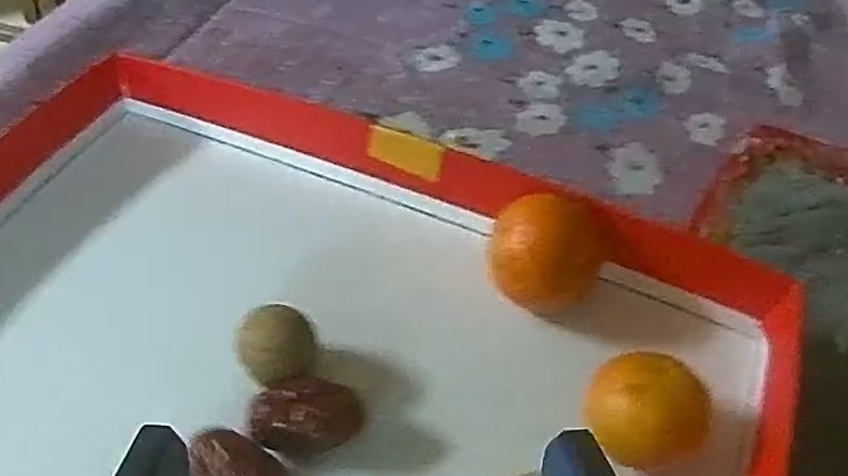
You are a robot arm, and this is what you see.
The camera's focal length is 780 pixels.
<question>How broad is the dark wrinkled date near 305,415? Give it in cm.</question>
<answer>2.7 cm</answer>
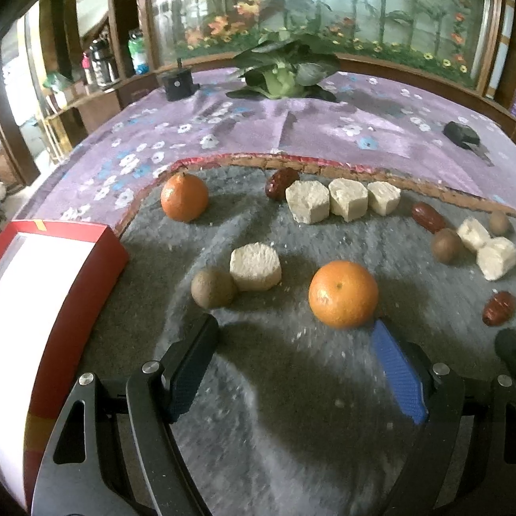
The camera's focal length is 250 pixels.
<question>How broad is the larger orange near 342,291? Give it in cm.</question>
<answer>3.3 cm</answer>
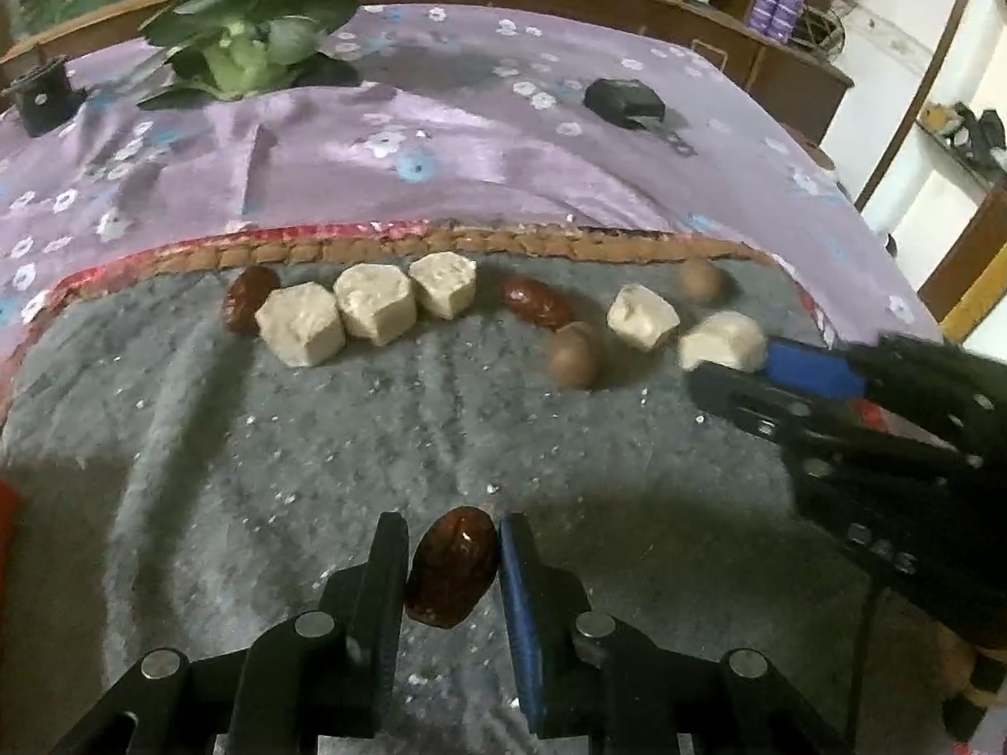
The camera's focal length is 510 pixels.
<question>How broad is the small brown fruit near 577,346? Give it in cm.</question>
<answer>1.9 cm</answer>
